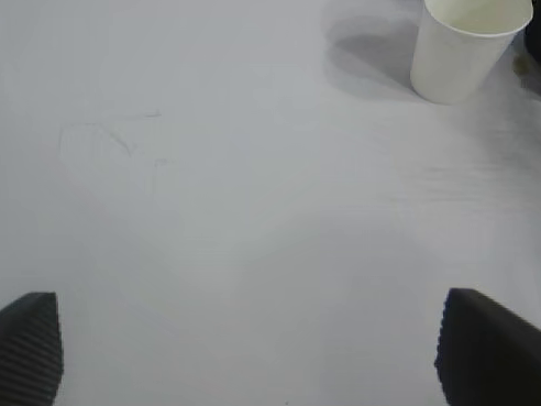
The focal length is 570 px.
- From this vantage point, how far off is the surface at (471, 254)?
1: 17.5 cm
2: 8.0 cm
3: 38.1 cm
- 3: 38.1 cm
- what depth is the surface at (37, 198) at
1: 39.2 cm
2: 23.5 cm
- 1: 39.2 cm
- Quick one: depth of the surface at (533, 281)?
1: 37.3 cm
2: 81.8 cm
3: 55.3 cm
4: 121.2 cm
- 1: 37.3 cm
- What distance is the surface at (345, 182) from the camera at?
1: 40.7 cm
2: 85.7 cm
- 1: 40.7 cm
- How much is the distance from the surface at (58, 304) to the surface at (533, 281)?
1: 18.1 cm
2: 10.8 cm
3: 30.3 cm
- 3: 30.3 cm
